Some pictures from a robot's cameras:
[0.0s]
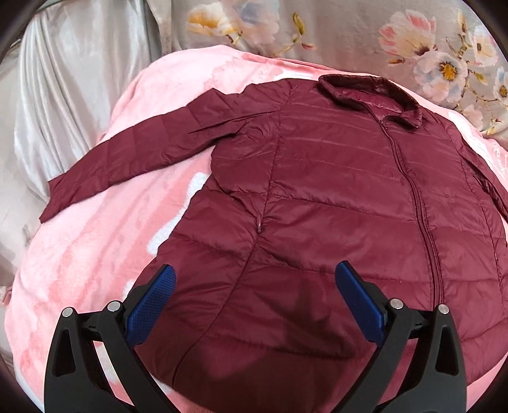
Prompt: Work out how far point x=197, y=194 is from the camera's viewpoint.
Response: The z-distance from the camera to point x=197, y=194 is 0.200 meters.

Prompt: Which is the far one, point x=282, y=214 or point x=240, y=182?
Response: Measured from the camera, the farther of point x=282, y=214 and point x=240, y=182 is point x=240, y=182.

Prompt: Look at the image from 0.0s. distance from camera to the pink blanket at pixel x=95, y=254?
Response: Along the camera's viewing axis, the pink blanket at pixel x=95, y=254 is 0.176 meters out.

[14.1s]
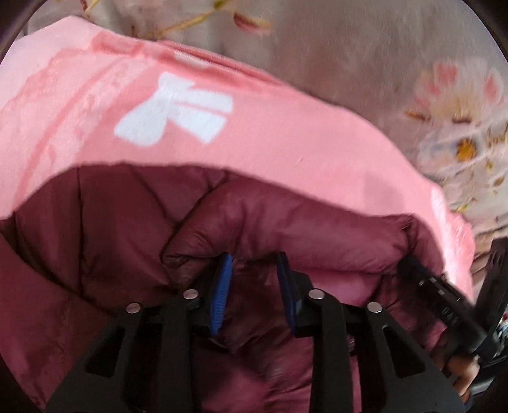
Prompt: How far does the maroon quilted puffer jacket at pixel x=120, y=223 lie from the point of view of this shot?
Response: The maroon quilted puffer jacket at pixel x=120, y=223 lies at roughly 0.087 meters from the camera.

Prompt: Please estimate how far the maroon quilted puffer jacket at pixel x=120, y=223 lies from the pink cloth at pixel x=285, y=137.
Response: The pink cloth at pixel x=285, y=137 lies at a distance from the maroon quilted puffer jacket at pixel x=120, y=223 of about 0.160 meters.

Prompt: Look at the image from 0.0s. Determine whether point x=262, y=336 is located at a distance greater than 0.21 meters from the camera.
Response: no

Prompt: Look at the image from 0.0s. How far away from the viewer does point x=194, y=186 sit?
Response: The depth of point x=194, y=186 is 0.222 meters.

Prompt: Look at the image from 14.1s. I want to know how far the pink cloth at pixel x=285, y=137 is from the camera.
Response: The pink cloth at pixel x=285, y=137 lies at roughly 0.182 meters from the camera.

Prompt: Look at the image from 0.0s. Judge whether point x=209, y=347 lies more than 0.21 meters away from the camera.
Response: no

